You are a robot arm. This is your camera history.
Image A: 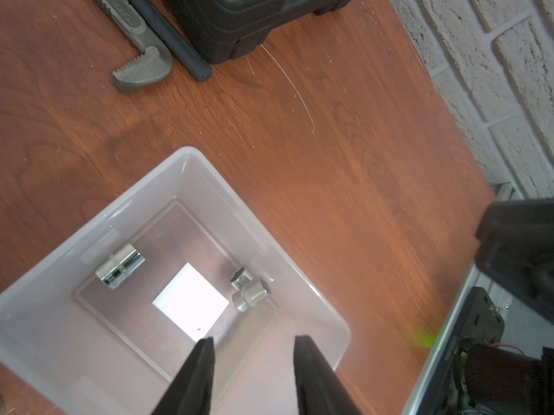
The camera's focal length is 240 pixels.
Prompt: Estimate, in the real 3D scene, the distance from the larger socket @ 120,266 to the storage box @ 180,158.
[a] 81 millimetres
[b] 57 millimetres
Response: a

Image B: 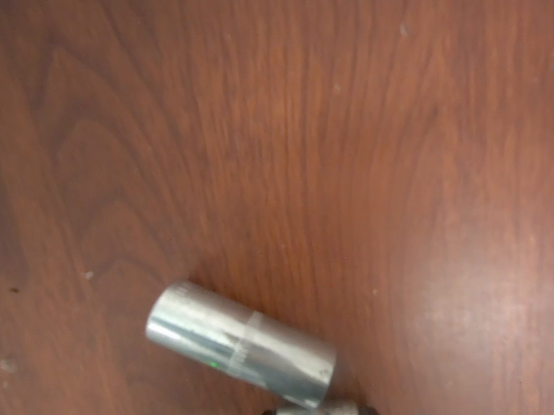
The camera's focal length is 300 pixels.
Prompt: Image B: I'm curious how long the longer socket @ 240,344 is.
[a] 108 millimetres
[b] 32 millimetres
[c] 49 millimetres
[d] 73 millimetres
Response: c

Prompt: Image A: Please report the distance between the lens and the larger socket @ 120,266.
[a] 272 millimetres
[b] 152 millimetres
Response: b

